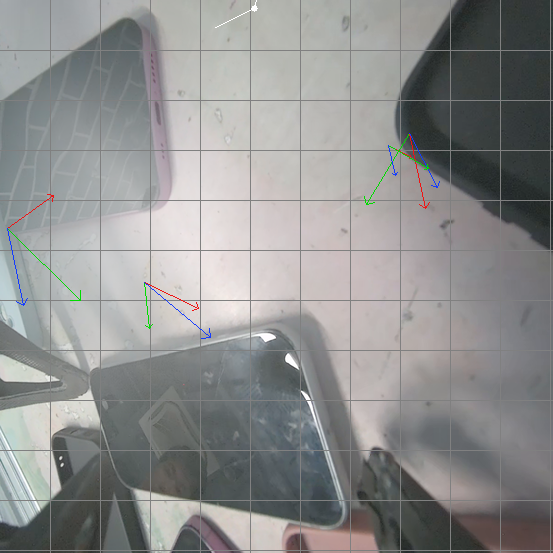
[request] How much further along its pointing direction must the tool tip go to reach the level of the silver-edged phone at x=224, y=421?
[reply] Around 3.4 centimetres forward.
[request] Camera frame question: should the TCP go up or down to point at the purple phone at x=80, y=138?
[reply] Needs to go up.
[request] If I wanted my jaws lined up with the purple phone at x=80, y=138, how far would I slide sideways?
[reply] About 7.3 centimetres left.
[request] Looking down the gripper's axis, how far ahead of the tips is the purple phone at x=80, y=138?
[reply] Estimated 10.6 centimetres.
